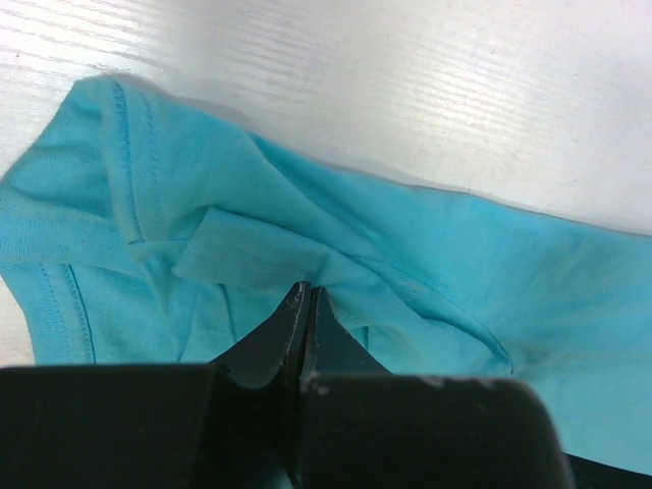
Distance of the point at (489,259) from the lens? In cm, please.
Approximately 19.9 cm.
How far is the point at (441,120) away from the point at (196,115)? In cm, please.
approx 9.6 cm
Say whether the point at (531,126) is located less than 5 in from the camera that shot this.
No
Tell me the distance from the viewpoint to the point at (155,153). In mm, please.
About 120 mm from the camera.
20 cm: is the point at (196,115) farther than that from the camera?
No
